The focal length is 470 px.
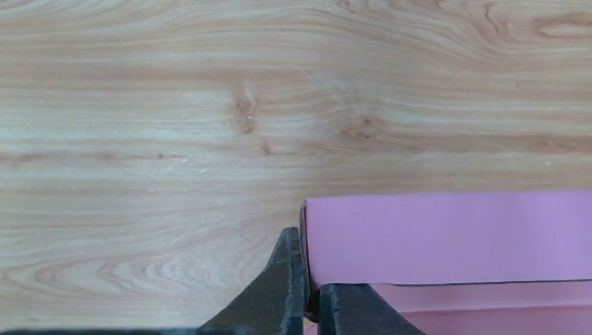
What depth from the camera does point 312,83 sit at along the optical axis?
35.3cm

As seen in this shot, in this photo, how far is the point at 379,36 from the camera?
0.358m

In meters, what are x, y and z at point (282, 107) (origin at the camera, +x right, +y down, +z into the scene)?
(-0.010, -0.044, 0.350)

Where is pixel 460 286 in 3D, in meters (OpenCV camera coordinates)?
(0.064, 0.047, 0.177)

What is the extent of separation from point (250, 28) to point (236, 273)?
0.181m

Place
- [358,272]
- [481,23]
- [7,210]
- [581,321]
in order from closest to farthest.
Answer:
[358,272]
[581,321]
[7,210]
[481,23]

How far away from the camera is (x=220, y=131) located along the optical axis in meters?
0.346

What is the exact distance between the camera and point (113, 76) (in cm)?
34.7

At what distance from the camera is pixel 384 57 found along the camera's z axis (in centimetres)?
35.7

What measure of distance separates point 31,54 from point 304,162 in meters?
0.211

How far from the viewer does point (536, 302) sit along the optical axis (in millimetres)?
175

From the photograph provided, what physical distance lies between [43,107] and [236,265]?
17.8 cm

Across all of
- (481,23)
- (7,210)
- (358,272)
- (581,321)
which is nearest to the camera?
(358,272)

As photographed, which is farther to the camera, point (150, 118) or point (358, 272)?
point (150, 118)

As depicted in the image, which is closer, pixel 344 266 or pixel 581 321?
pixel 344 266

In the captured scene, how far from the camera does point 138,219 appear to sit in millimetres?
338

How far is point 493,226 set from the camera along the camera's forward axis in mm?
102

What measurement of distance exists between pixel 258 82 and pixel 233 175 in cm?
7.1

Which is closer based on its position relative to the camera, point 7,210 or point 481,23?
point 7,210

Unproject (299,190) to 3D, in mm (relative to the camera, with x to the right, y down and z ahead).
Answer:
(3, 17, 344)

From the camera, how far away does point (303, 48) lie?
1.165 feet

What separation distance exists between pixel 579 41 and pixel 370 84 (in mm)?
175

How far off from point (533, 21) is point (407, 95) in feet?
0.395
